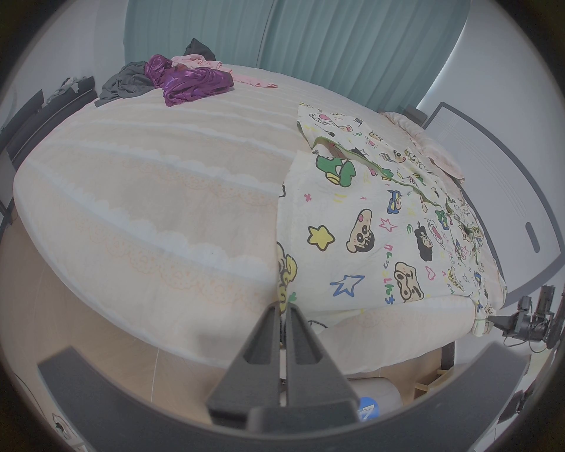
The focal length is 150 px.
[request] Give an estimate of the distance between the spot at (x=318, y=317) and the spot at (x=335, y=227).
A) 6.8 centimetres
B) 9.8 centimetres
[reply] A
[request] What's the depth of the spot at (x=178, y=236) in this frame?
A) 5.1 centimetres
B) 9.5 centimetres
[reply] B
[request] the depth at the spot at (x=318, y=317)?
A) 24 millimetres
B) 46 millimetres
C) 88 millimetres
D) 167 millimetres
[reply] C
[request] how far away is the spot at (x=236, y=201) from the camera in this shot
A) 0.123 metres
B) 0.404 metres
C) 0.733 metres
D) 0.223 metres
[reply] A
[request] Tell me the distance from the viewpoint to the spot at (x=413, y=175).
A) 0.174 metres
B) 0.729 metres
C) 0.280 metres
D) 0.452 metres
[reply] C
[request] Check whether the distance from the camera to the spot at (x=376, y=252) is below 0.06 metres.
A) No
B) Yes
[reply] A
